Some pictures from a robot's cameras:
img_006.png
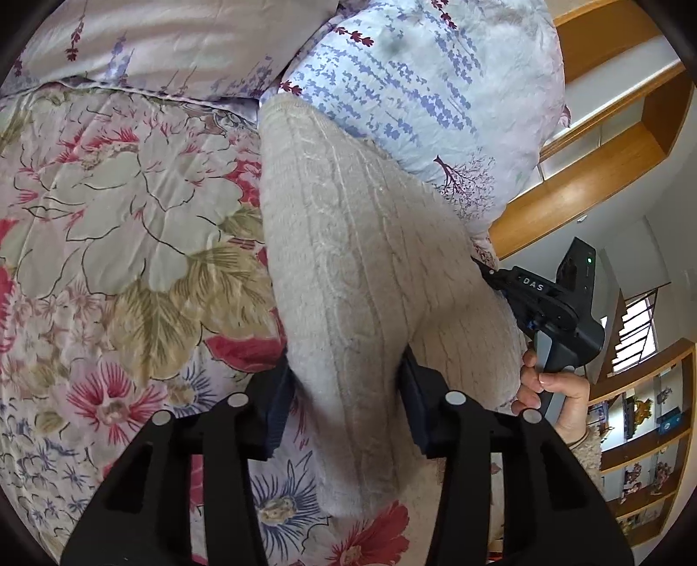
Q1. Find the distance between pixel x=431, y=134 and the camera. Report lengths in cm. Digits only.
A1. 20.6

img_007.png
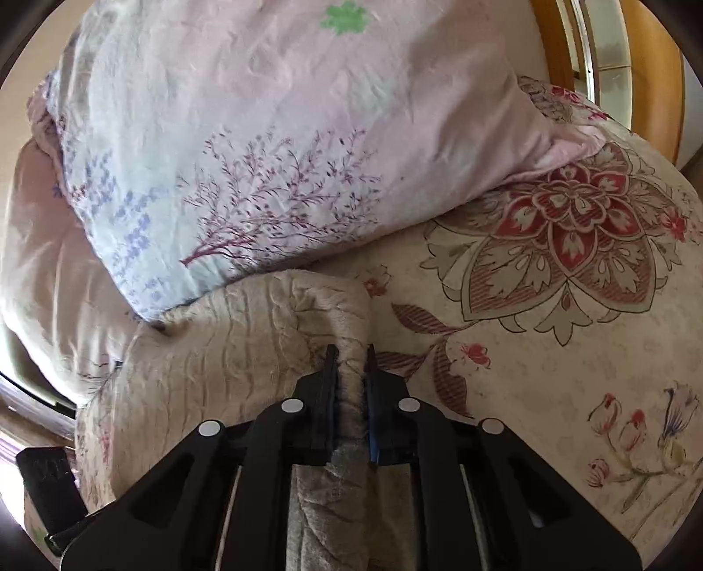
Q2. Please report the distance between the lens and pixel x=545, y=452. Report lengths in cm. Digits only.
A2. 7.3

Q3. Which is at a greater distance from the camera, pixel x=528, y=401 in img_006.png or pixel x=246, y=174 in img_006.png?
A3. pixel x=528, y=401 in img_006.png

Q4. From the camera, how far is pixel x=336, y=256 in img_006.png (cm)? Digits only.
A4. 10.4

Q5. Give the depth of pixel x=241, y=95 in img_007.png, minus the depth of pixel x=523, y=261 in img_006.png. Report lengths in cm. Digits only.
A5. -143.1

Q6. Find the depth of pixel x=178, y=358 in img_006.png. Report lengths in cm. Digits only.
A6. 8.7

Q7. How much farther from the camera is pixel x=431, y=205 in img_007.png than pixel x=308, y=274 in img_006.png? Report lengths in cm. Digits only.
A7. 3.8

